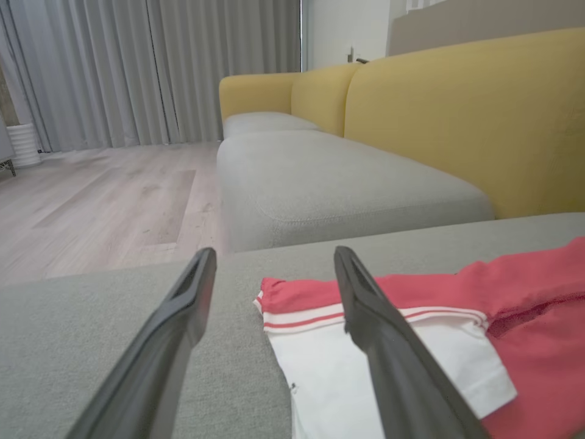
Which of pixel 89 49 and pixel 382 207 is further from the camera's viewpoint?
pixel 89 49

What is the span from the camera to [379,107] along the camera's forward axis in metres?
1.24

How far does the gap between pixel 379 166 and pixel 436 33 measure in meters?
0.96

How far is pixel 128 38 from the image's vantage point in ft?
9.52

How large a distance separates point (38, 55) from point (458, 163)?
382.7 centimetres

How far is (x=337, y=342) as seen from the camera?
20.3cm

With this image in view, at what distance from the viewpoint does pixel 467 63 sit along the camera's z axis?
0.82 meters

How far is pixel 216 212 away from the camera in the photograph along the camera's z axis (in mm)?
1465

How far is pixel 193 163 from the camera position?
2431mm

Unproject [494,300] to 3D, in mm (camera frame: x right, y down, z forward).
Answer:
(152, 61, 228)

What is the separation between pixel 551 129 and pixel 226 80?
8.346 ft

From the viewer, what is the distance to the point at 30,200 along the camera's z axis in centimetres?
165.5

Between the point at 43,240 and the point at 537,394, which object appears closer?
the point at 537,394

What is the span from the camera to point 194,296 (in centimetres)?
7.7

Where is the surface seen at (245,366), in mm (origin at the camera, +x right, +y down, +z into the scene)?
(-34, 105, 206)

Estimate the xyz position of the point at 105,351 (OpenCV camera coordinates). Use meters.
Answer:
(-0.149, 0.105, 0.220)

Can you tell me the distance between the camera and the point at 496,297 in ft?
0.76

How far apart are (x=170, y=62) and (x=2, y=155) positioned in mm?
1794

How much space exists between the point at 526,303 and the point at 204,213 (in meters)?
1.39

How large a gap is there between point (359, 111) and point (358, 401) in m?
1.42

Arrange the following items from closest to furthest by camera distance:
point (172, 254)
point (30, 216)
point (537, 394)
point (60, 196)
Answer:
point (537, 394), point (172, 254), point (30, 216), point (60, 196)

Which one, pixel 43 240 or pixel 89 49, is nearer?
pixel 43 240

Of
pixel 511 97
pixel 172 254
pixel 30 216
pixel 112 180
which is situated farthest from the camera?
pixel 112 180
